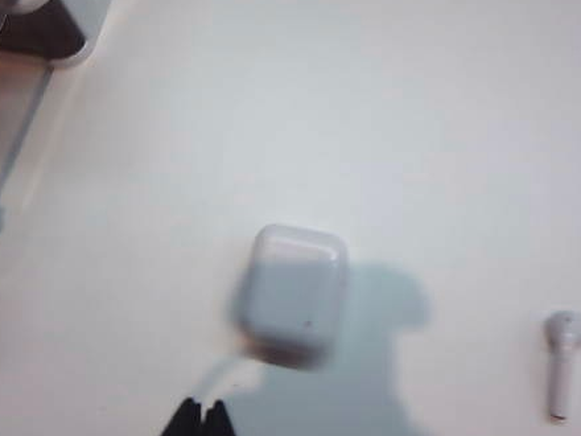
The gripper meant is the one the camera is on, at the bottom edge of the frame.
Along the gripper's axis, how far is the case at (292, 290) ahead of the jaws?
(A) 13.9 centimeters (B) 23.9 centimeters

A

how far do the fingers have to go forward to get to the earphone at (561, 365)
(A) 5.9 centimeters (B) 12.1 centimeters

B

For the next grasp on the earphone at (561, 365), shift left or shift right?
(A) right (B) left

A

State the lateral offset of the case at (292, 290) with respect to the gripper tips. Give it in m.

0.019 meters to the right

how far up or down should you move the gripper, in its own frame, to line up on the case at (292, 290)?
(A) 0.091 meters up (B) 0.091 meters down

B

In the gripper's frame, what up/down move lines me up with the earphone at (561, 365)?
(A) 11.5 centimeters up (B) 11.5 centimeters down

B

